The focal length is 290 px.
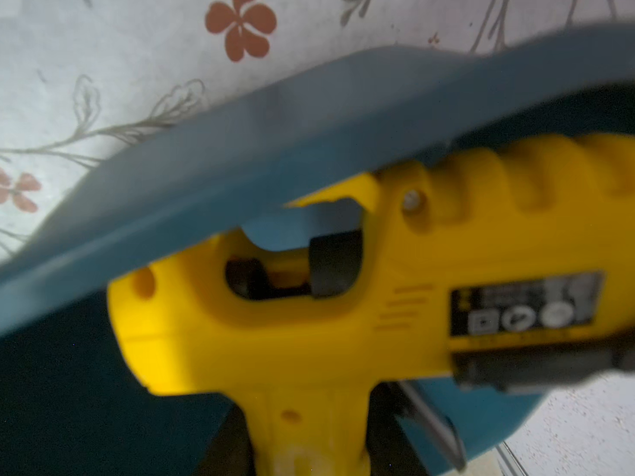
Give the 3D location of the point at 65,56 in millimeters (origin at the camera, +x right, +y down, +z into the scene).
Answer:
(-60, -41, 69)

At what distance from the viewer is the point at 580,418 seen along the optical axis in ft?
1.36

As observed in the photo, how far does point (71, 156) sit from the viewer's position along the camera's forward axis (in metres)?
0.08

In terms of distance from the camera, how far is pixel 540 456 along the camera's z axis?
509 millimetres

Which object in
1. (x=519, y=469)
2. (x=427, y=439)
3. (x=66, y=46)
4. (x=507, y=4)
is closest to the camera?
(x=66, y=46)

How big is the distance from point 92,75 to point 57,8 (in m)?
0.01

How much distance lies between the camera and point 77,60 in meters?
0.07

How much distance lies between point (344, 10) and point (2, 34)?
80 millimetres

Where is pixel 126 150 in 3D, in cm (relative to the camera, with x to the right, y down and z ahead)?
(-5.4, -2.3, 8.2)

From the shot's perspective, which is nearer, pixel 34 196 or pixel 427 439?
pixel 34 196

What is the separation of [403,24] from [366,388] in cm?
9.2

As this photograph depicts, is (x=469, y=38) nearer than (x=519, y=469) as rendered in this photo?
Yes

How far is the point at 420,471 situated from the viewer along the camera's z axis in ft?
0.20

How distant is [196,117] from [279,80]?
26mm

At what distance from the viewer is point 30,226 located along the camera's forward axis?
8.9 centimetres

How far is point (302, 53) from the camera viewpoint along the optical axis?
82 millimetres

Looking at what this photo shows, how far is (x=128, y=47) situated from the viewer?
0.07 meters

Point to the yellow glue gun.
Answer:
(370, 294)
